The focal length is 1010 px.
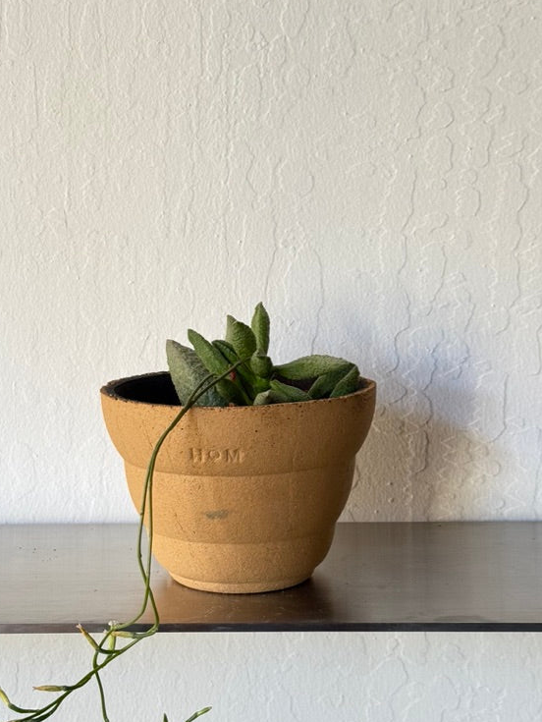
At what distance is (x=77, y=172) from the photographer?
23.8 inches

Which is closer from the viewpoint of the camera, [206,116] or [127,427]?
[127,427]

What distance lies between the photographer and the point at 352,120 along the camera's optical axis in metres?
0.60

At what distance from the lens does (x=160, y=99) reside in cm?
60

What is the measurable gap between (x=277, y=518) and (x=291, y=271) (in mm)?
176

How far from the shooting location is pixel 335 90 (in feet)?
1.97

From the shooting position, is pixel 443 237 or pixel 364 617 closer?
pixel 364 617

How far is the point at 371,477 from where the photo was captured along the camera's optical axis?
628mm

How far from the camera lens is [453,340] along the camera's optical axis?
617mm

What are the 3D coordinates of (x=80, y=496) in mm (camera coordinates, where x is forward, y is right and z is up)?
(628, -120, -85)

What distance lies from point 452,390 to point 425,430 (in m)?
0.03

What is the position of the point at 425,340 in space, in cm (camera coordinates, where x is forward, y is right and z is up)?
(62, 9, 1)

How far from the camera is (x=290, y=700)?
2.10 ft

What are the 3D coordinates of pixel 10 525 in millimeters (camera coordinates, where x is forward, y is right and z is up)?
(629, -165, -104)

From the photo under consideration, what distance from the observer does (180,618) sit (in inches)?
18.8

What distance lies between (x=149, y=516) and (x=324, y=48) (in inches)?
11.6

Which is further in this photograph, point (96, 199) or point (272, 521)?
point (96, 199)

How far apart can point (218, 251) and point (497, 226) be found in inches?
6.6

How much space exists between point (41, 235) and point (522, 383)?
0.31 meters

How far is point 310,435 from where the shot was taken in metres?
0.49

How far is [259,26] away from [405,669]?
0.41 meters
